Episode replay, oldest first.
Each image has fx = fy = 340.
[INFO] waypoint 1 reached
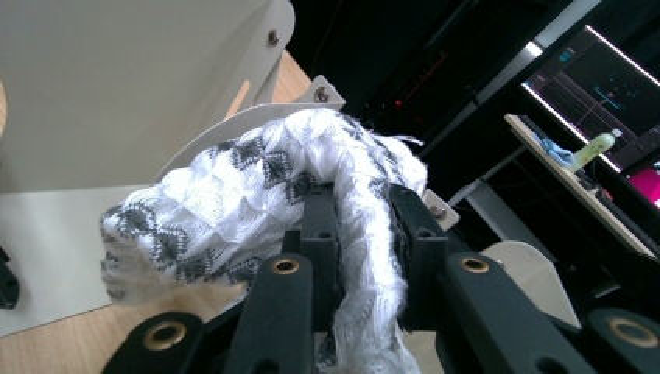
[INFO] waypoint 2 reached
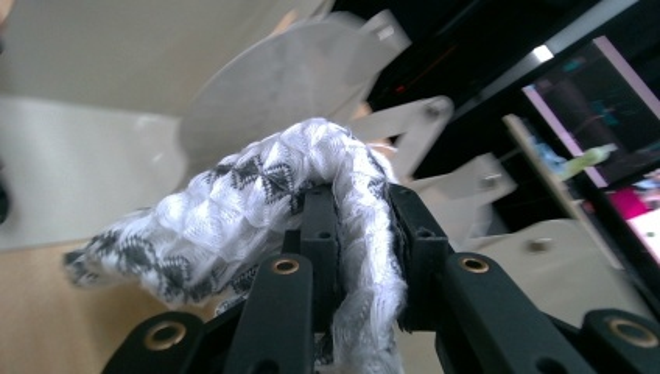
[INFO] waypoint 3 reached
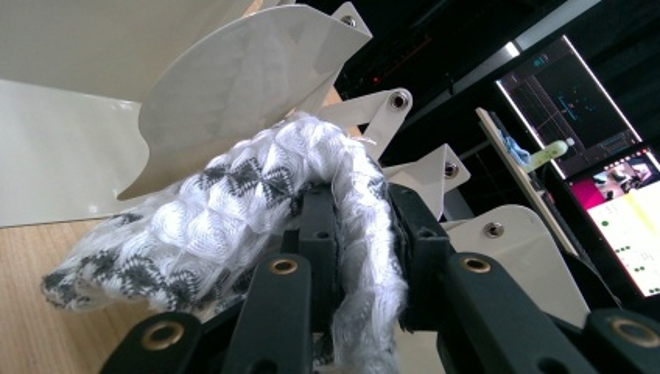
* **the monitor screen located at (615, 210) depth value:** 59.5 inches
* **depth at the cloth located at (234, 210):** 3.7 inches
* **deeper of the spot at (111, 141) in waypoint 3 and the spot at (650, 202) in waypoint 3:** the spot at (650, 202) in waypoint 3
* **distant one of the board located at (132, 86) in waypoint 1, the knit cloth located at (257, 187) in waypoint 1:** the board
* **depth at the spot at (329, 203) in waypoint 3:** 3.6 inches
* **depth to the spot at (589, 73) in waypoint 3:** 60.3 inches
